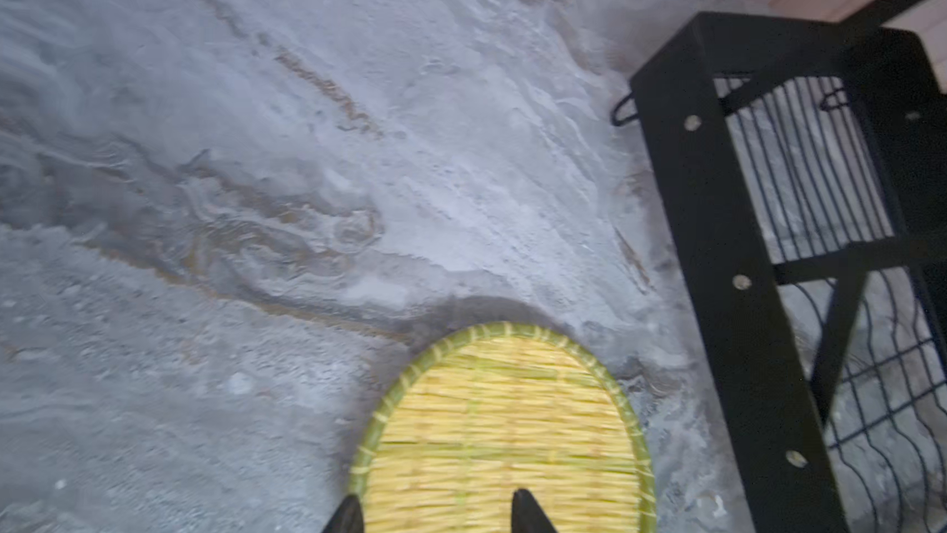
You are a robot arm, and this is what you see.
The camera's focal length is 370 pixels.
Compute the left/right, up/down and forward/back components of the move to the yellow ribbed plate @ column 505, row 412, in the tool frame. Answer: Right: 1.6in, down: 2.5in and forward: 4.1in
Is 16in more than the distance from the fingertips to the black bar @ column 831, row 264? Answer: Yes
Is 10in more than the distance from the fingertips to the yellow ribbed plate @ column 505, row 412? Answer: Yes
